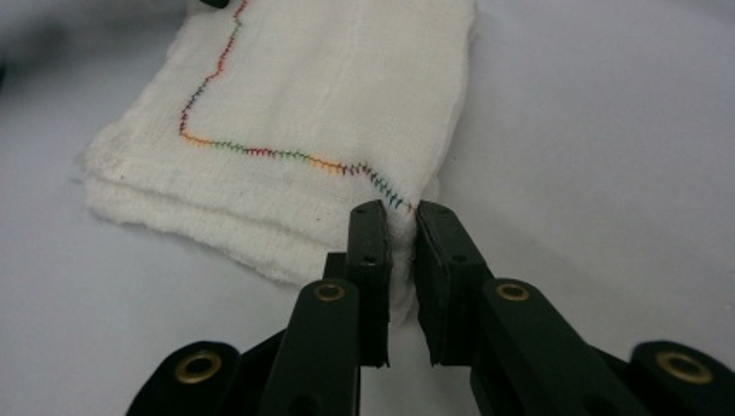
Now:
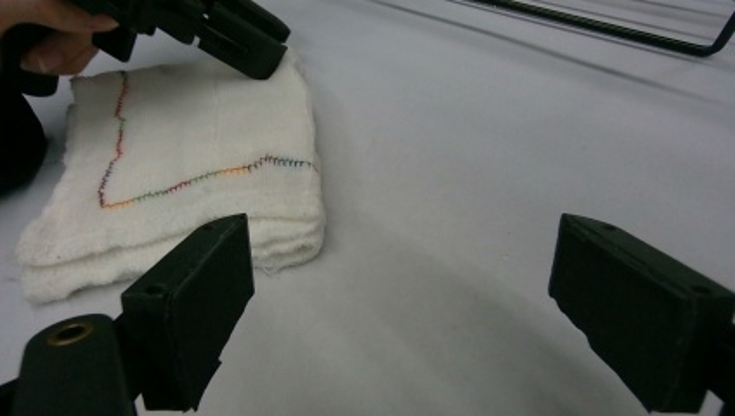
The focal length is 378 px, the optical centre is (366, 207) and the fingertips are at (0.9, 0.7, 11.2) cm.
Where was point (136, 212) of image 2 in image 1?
[208, 161]
